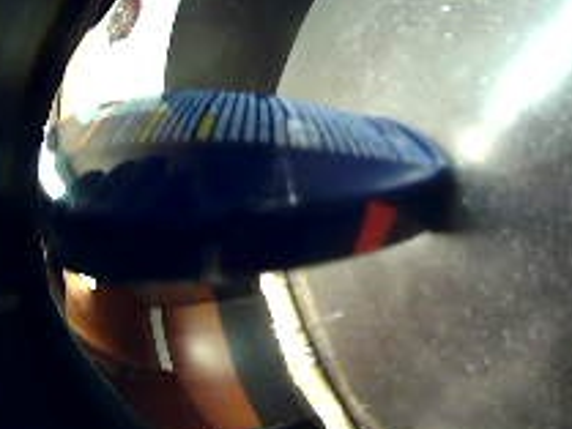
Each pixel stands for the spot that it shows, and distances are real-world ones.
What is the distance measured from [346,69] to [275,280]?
0.304 m

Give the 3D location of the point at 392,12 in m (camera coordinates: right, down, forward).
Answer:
(0.060, -0.151, 0.106)

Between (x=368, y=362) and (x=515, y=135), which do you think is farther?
(x=368, y=362)

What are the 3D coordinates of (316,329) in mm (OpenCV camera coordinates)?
(26, 145, 265)

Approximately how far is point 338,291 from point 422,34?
21.3 centimetres

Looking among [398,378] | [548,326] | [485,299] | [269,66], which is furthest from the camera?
[269,66]

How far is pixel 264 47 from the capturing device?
297mm

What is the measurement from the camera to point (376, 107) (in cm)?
13.1

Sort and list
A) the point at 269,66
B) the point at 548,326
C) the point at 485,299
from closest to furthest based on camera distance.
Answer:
1. the point at 548,326
2. the point at 485,299
3. the point at 269,66

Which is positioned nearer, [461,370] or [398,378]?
[461,370]

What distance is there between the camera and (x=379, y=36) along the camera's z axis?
0.123 m

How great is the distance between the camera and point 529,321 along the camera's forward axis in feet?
0.151

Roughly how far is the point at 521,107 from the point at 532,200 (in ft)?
0.131

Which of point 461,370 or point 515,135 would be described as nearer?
point 515,135

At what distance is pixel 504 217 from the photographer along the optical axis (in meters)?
0.058

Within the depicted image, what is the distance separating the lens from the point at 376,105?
13.1 centimetres

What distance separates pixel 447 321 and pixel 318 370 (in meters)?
0.233

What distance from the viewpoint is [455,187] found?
0.081m

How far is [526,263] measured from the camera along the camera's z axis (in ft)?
0.161

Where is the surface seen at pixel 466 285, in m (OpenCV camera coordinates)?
(0.079, 0.037, 0.077)

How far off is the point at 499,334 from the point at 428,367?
0.193 feet

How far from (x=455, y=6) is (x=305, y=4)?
271mm

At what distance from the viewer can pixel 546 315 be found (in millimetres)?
39
